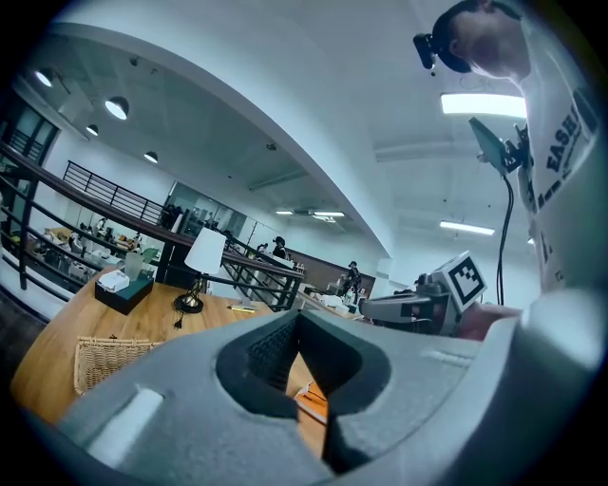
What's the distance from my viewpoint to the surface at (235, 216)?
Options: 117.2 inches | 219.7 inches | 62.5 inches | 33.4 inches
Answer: 219.7 inches
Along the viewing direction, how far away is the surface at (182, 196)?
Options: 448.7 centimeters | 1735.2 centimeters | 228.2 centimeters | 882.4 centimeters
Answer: 448.7 centimeters
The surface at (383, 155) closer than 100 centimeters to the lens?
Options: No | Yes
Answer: No
